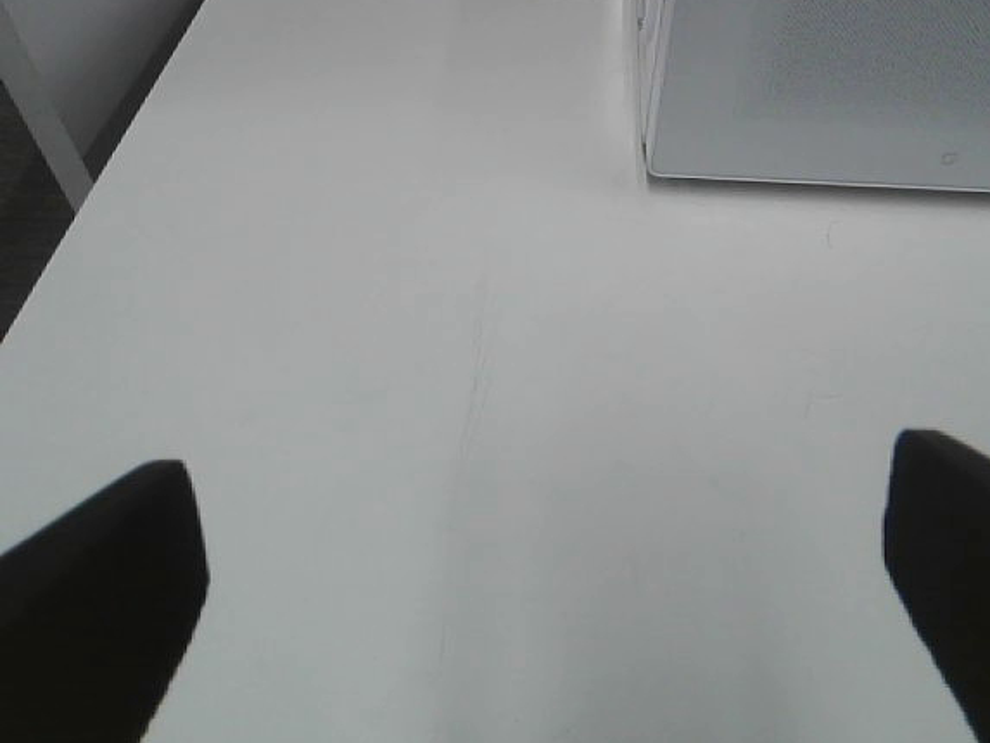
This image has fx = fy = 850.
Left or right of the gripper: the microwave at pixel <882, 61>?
Right
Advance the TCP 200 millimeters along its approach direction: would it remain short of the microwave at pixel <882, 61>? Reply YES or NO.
YES
